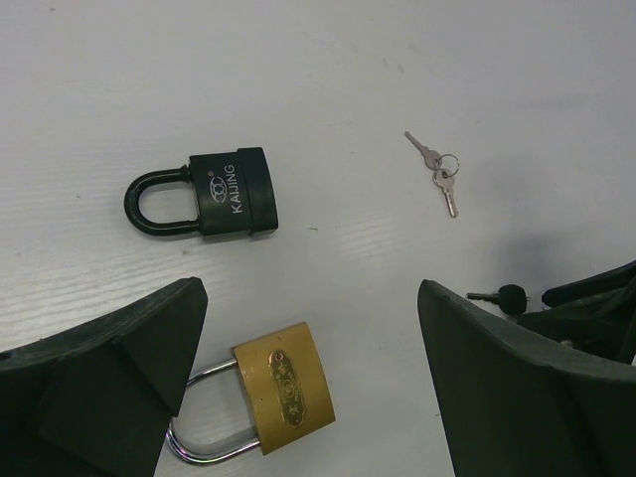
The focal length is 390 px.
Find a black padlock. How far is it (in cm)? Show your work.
Pixel: (231, 181)
Edge pixels: (124, 209), (272, 188)
Apparent size = √((272 - 124)² + (209 - 188)²) = 149 px
Physical size ≈ 8.8 cm
Depth = focal length · physical size / apparent size = 390 · 8.8 / 149 = 23.0 cm
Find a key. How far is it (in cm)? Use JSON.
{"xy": [444, 181], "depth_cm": 34.1}
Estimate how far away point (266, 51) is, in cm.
30.2
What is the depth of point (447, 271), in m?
0.324
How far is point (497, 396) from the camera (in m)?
0.081
